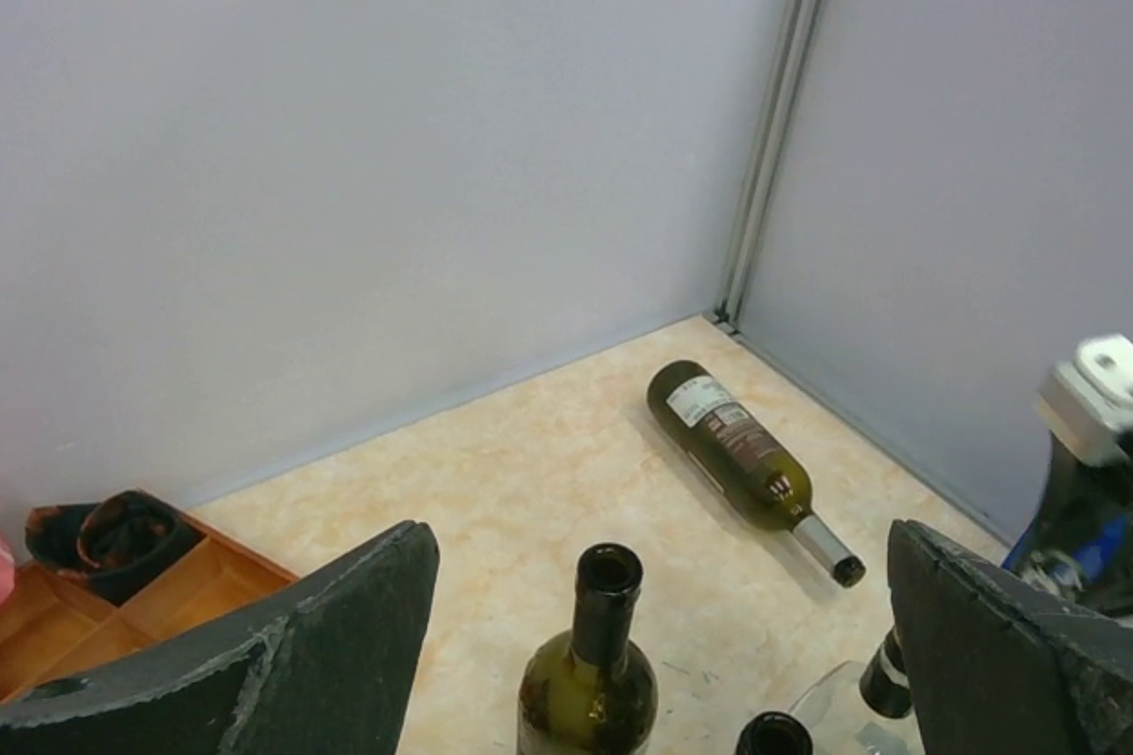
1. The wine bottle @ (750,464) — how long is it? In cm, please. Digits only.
29.4
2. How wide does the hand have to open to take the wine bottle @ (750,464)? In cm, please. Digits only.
7.4
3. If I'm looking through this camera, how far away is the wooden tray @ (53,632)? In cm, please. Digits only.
58.3
